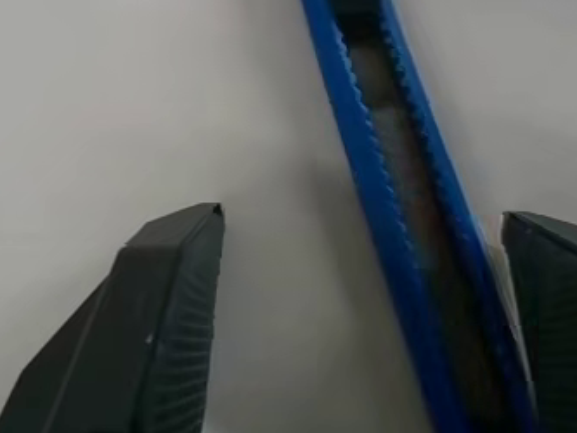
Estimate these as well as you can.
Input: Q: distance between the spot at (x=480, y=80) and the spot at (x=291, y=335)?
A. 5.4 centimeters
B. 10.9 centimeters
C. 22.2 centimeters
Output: A. 5.4 centimeters
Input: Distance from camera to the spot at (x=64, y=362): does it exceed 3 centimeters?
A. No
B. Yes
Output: B. Yes
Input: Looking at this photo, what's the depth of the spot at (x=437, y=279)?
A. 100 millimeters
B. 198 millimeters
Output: A. 100 millimeters
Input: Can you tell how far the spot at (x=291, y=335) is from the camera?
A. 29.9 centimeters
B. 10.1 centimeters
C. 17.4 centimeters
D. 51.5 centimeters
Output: B. 10.1 centimeters
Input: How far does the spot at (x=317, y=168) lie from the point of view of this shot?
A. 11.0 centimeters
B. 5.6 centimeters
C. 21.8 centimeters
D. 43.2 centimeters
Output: A. 11.0 centimeters
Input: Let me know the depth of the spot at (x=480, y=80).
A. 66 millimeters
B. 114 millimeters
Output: B. 114 millimeters
